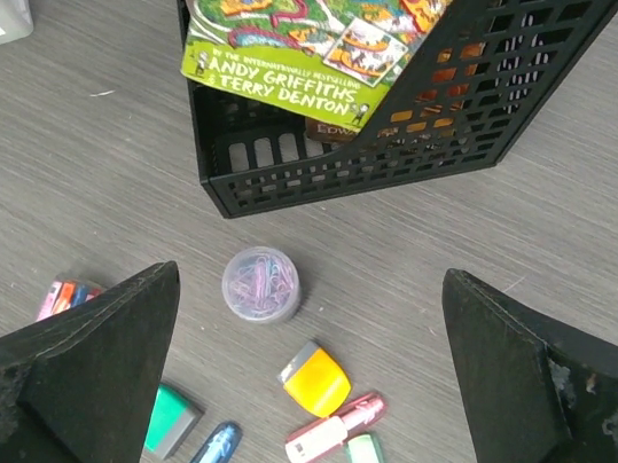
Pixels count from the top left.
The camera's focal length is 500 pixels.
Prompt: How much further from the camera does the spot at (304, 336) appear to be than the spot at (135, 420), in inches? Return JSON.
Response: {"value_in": 12.1}

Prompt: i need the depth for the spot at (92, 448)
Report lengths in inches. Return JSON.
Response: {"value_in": 3.8}

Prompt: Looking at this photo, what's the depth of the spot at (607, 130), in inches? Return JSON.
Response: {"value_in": 18.2}

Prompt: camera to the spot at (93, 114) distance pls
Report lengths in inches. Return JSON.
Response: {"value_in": 19.6}

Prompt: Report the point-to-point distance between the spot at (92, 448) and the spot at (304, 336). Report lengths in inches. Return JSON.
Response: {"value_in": 13.2}

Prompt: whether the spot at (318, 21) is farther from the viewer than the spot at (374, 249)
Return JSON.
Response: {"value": false}

